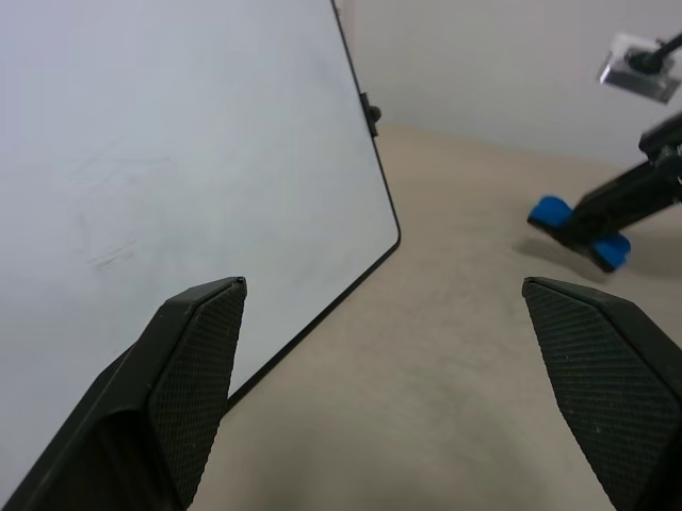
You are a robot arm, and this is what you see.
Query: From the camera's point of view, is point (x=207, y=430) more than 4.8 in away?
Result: no
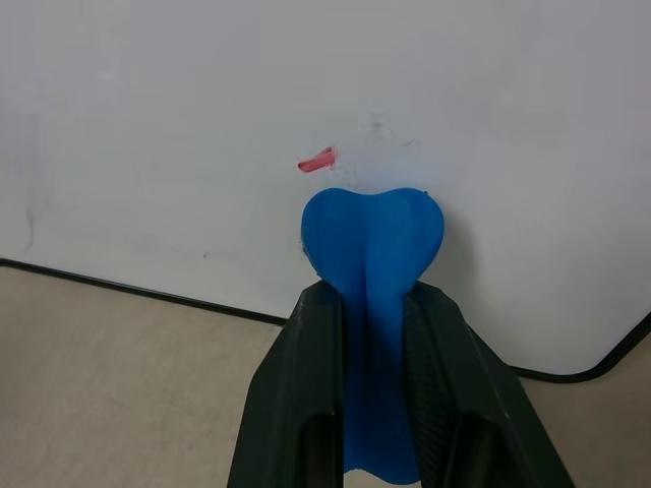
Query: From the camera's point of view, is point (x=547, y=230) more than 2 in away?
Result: yes
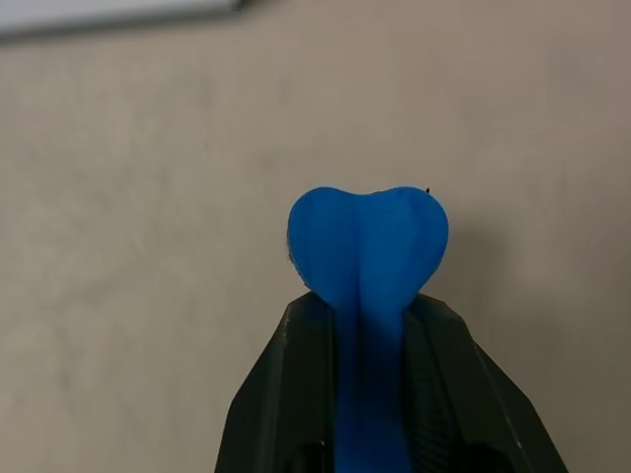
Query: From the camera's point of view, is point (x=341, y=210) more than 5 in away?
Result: no
